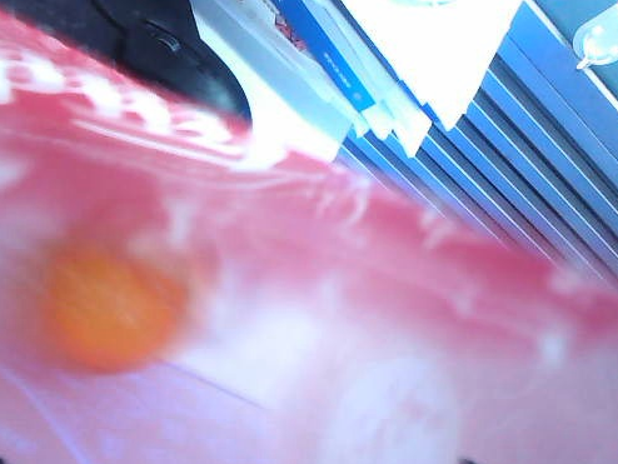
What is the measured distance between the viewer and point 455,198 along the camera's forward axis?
1002 mm

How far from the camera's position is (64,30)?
16.44 inches

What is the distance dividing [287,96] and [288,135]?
0.126ft

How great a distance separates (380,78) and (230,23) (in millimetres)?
144

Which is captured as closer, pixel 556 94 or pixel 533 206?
pixel 556 94

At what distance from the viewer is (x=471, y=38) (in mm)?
513

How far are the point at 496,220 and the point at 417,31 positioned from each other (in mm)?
597

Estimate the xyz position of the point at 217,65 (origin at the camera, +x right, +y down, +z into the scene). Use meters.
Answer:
(-0.072, -0.130, 0.444)

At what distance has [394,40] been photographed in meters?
0.455

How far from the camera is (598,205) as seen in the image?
2.916 feet

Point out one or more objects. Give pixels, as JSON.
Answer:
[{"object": "blurred orange", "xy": [111, 308]}]

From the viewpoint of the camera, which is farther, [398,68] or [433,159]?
[433,159]

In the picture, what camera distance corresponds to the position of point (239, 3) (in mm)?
500

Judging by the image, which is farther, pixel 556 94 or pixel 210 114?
pixel 556 94

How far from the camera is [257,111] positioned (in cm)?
50.0

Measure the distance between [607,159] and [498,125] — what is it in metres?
0.155

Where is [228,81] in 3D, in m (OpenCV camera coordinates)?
(-0.063, -0.118, 0.445)

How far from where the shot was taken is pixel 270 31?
1.706 ft
